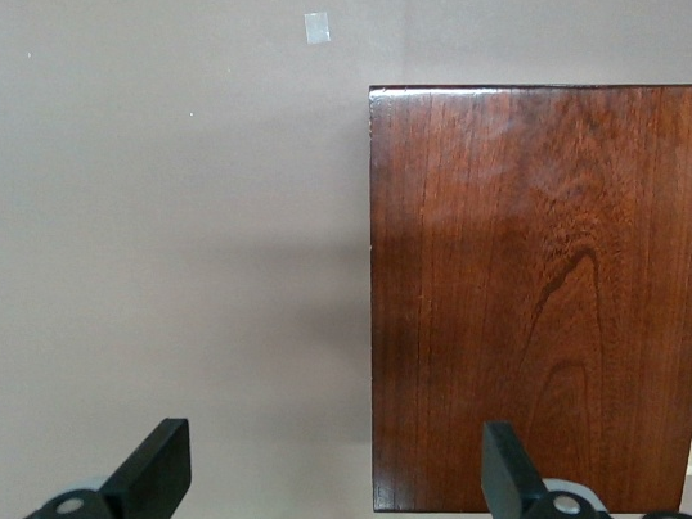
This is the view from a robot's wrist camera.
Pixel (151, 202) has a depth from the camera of 583 millimeters.
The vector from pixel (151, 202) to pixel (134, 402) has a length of 263 millimeters.
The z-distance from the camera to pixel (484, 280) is 364 millimeters.
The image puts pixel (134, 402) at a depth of 652 millimeters.
